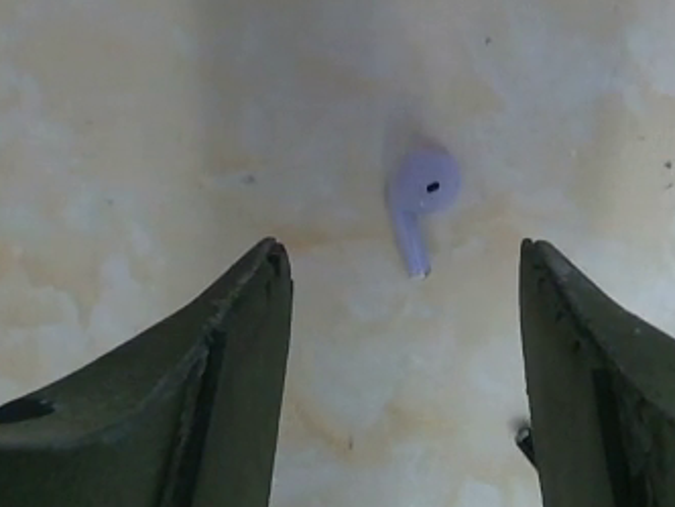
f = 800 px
Prompt: Is the miss distance between the gripper's straight path and the pale purple earbud at (421,204) at most 0.049 m? (yes/no)
Response: yes

Prompt: With a forward move of 0.07 m, do the fingertips end up beyond where they'd be level with the pale purple earbud at (421,204)? (yes/no)
Response: yes

